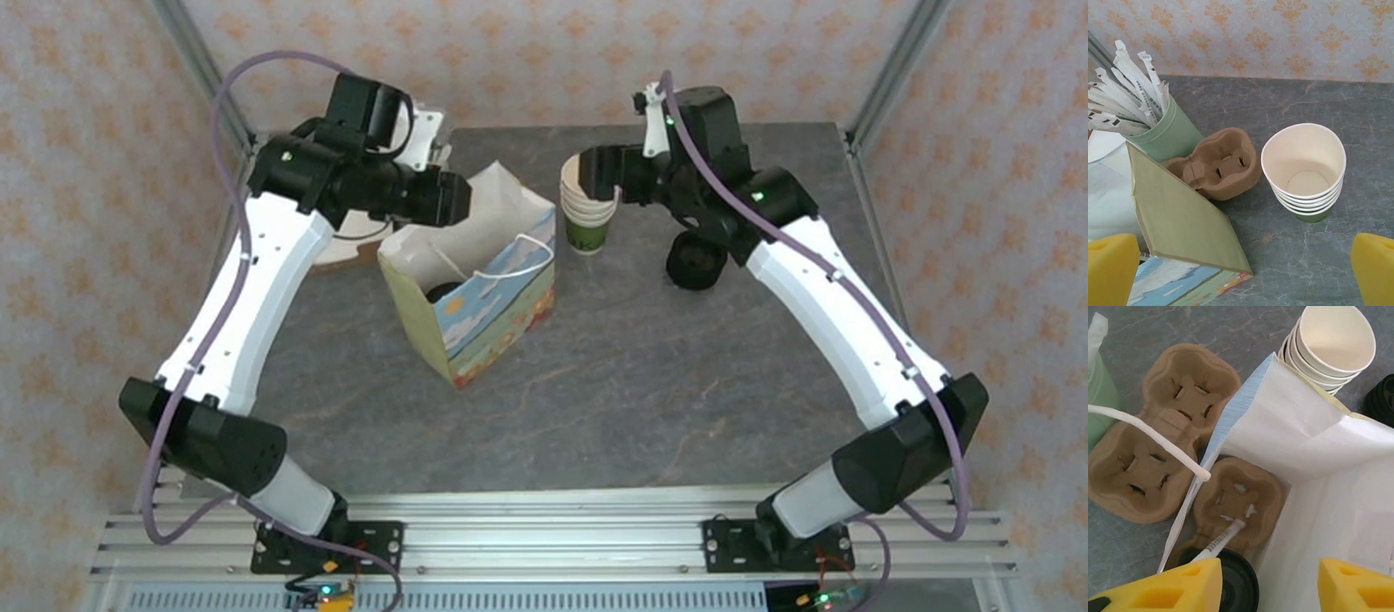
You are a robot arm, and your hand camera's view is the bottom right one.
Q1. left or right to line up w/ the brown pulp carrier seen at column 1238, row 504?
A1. That's left.

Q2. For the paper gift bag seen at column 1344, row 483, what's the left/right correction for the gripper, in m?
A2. It comes to 0.064 m right.

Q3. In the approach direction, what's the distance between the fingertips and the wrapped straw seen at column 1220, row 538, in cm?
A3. Roughly 18.3 cm ahead of the tips.

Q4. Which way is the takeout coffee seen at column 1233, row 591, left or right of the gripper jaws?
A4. For the takeout coffee seen at column 1233, row 591, it's left.

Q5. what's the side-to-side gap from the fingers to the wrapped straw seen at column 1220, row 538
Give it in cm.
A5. Close to 5.8 cm left.

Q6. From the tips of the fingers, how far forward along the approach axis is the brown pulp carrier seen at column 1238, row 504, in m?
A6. Roughly 0.254 m.

